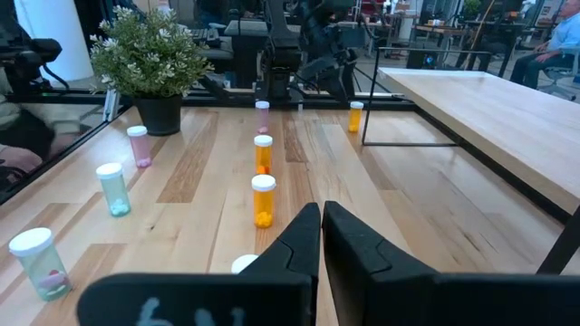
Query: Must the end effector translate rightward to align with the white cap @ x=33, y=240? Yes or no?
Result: no
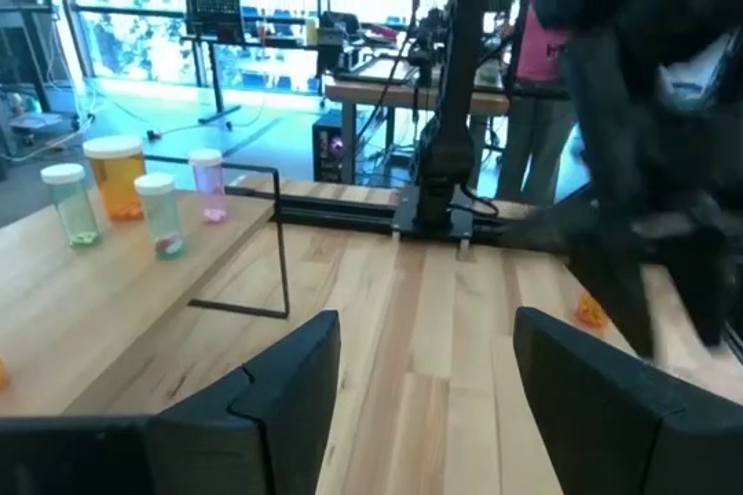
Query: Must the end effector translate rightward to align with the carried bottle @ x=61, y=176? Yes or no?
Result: no
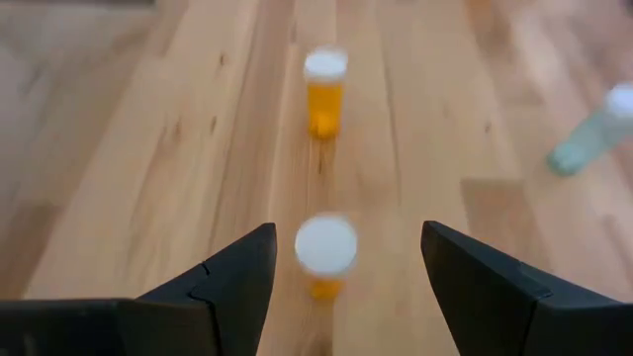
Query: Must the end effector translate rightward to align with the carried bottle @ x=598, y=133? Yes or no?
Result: yes
